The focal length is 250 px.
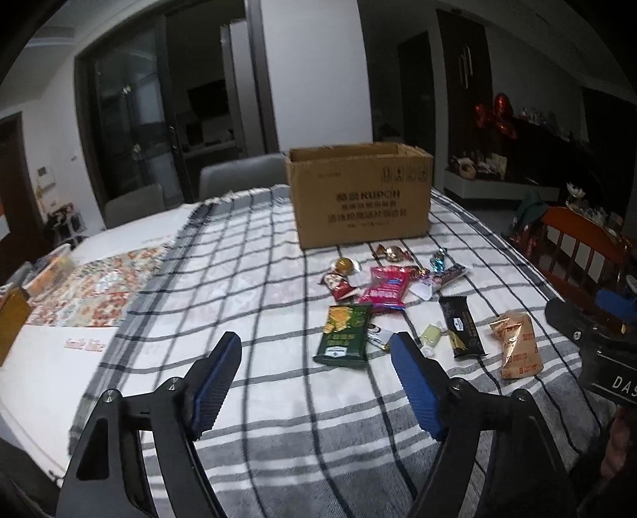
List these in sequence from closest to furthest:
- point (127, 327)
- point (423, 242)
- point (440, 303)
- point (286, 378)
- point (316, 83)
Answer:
point (286, 378)
point (440, 303)
point (127, 327)
point (423, 242)
point (316, 83)

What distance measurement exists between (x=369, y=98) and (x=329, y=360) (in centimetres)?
156.0

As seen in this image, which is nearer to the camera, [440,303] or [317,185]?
[440,303]

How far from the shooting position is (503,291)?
0.278m

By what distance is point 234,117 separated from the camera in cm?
143.2

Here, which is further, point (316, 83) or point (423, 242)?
point (316, 83)

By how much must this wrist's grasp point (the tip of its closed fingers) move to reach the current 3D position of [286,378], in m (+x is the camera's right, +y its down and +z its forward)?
(-0.028, 0.072, 0.094)

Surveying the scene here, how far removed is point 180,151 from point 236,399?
5.686ft

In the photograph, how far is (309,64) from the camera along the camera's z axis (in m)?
1.071

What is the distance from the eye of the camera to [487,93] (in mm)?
1626

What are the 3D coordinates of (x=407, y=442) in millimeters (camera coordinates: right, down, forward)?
(76, 142, 157)

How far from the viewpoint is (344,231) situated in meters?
0.400

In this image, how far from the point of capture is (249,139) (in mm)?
1477

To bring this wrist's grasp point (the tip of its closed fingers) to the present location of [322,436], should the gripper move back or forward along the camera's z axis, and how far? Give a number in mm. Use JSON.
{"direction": "forward", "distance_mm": 43}

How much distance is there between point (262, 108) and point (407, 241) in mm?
1324

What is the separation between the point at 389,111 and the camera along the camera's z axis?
9.902ft

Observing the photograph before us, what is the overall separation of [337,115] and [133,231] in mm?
1274

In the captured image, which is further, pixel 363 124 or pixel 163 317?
pixel 363 124

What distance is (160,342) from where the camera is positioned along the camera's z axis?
27.2 cm

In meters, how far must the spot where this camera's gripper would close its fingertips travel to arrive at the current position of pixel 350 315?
0.141

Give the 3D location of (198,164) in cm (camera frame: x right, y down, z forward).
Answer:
(-171.5, -156.7, 306.1)

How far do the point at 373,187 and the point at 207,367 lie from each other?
0.346 meters

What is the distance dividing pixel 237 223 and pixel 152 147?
147.2cm

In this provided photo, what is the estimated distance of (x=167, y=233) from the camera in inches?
23.28

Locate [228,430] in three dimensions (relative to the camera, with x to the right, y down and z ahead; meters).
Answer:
(-0.080, 0.146, 0.179)

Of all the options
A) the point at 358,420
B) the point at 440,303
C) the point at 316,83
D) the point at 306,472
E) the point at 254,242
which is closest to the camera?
the point at 306,472

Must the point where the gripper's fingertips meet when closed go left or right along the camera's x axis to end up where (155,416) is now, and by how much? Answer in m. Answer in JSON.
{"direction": "left", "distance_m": 0.048}
